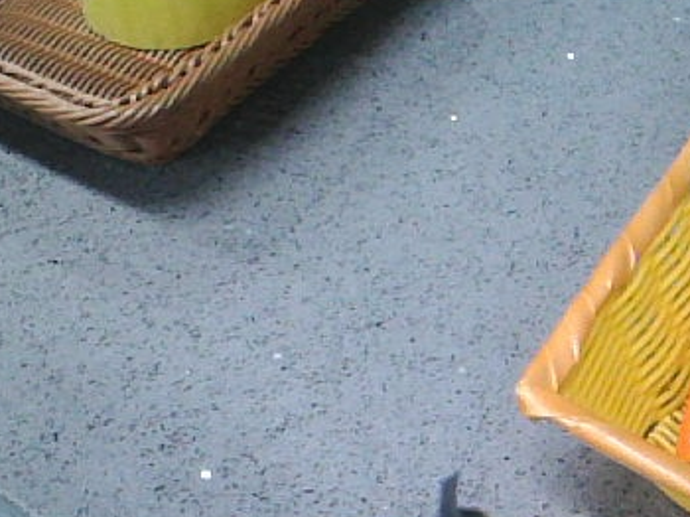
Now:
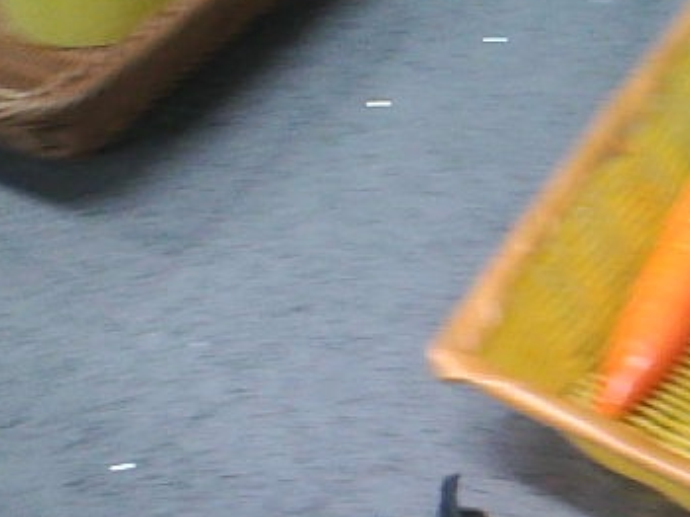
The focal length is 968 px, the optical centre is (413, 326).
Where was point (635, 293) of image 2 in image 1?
out of view
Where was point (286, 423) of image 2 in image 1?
[363, 440]
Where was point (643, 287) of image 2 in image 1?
out of view
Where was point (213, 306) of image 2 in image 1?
[292, 318]
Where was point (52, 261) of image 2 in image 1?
[134, 264]
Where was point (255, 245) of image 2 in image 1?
[332, 258]
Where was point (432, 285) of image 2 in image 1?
[508, 307]
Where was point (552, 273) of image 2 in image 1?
[639, 307]
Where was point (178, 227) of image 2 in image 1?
[257, 236]
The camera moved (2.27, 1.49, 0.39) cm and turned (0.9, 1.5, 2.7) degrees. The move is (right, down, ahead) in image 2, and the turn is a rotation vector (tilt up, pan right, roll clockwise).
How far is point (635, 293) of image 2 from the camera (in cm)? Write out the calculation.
Match in image 1: out of view, so can't triangulate
Depth ≈ 38.2 cm
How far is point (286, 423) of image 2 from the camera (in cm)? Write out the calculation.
Match in image 1: (363, 440)
Lens distortion: small
Corrected for the turn = (363, 440) rotated by (-0.9, -1.5, -2.7) degrees = (343, 458)
Disparity in x = 343 − 286 = 57 px
Pixels from centre = 343 − 413 = -70 px
Depth = (focal length × move right − pixels from centre × move ahead) ÷ disparity = (968 × 2.27 − (-70) × 0.39) ÷ 57 = (2197.36 − (-27.3)) ÷ 57 = 2224.66 ÷ 57 = 39.0 cm
